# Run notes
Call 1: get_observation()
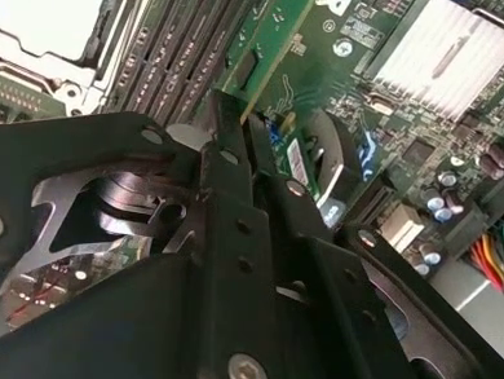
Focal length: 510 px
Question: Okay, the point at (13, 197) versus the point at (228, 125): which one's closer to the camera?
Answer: point at (13, 197)

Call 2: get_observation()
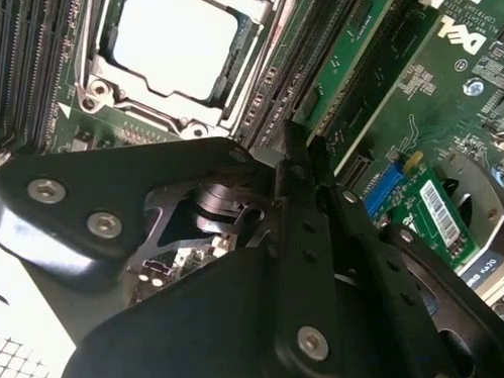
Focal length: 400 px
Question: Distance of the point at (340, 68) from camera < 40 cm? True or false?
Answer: true

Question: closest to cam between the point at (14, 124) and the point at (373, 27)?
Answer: point at (373, 27)

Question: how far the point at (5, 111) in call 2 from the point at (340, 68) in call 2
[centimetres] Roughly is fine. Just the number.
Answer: 16

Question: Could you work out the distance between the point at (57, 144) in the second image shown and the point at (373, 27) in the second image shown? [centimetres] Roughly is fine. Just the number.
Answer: 16

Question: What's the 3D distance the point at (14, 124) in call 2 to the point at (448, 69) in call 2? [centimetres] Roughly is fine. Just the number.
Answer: 20

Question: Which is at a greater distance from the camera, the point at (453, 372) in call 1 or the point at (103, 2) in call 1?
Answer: point at (103, 2) in call 1

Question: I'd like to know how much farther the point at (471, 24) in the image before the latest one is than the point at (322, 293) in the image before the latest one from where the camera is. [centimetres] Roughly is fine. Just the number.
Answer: 11

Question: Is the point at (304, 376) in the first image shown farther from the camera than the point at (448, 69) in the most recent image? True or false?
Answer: false

